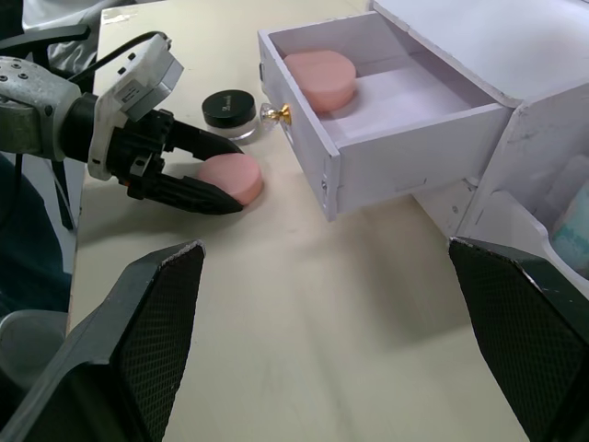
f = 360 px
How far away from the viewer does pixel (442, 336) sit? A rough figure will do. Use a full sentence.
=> Measured from the camera, pixel (442, 336) is 22 cm away.
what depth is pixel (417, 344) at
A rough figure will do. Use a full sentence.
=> The image puts pixel (417, 344) at a depth of 22 cm.
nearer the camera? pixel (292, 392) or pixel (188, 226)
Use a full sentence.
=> Of pixel (292, 392) and pixel (188, 226), the one in front from the camera's view is pixel (292, 392).
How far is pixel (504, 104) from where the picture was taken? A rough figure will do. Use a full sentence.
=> Pixel (504, 104) has a depth from the camera of 17 cm.
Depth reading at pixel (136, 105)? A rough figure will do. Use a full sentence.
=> Along the camera's viewing axis, pixel (136, 105) is 24 cm out.
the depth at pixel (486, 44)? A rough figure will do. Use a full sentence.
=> The image puts pixel (486, 44) at a depth of 21 cm.
